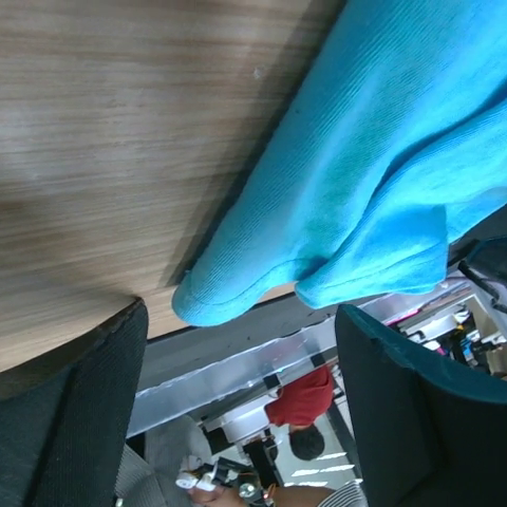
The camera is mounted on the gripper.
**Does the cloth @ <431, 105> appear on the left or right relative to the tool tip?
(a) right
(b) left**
a

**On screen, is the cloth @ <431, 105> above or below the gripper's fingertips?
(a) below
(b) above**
b

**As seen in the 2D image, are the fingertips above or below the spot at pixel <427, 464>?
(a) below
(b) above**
b

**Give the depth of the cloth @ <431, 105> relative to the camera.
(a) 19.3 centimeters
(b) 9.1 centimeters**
b

